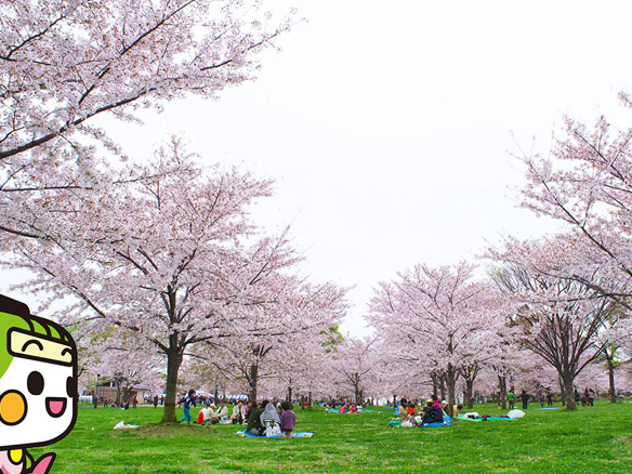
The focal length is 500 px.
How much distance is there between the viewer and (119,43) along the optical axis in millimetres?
6283

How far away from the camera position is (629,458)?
8210 mm

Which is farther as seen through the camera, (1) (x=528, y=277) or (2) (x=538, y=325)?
(1) (x=528, y=277)

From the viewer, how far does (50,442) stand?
136 inches

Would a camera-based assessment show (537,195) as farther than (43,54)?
Yes

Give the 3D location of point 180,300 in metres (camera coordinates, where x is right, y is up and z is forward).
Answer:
(-4.21, -1.99, 16.18)

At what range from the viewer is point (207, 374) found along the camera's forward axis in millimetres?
36551

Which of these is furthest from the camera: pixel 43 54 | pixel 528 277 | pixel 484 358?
pixel 528 277

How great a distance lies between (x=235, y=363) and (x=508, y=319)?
56.5ft

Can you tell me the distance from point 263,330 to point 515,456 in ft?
27.6

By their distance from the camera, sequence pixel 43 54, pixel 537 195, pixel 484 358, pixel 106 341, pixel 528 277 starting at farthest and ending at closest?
pixel 528 277 > pixel 484 358 > pixel 106 341 > pixel 537 195 > pixel 43 54

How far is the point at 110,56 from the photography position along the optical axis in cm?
616

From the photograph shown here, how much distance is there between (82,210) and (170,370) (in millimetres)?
9574

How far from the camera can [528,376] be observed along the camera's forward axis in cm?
4182

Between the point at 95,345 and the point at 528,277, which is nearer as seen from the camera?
the point at 95,345

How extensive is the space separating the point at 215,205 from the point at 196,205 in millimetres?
755

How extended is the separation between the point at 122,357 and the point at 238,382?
28879 mm

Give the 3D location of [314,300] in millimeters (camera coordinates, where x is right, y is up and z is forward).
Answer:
(-19, -2999, 23787)

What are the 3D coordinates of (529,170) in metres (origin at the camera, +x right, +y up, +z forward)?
(5.55, 1.72, 12.51)

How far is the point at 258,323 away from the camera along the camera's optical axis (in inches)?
594

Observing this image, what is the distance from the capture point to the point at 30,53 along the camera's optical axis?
570 centimetres

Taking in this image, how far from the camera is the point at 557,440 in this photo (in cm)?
1074

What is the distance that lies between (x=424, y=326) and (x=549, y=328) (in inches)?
397
